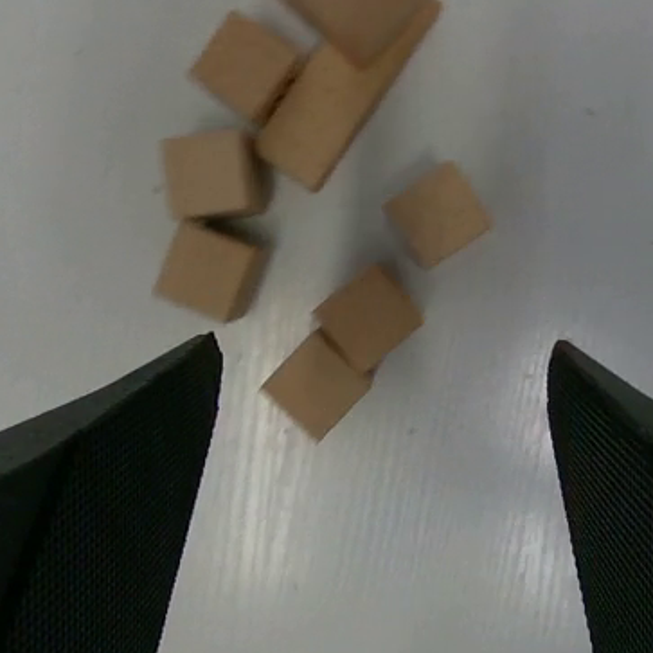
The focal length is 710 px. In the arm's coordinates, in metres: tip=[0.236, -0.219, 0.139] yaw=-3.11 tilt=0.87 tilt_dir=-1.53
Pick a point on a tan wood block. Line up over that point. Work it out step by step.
Tan wood block: at (249, 63)
Where the gripper would land: (397, 317)
Gap right in the picture ≈ -0.055 m
Gap up in the picture ≈ 0.092 m
Picture right, in the arm's axes = (cos(yaw), sin(yaw)) = (cos(-3.11), sin(-3.11)) = (-1.000, -0.032)
Picture up, in the arm's axes = (-sin(yaw), cos(yaw)) = (0.032, -1.000)
Move = gap right × picture right + gap up × picture up = -0.055 × (-1.000, -0.032) + 0.092 × (0.032, -1.000) = (0.058, -0.090) m
Target = tip + move = (0.236, -0.219) + (0.058, -0.090) = (0.294, -0.309) m
Distance to move = √(0.058² + (-0.090)²) = 0.107 m
Lined up before the move (within 0.02 m)? 0.107 ≥ 0.02, so no
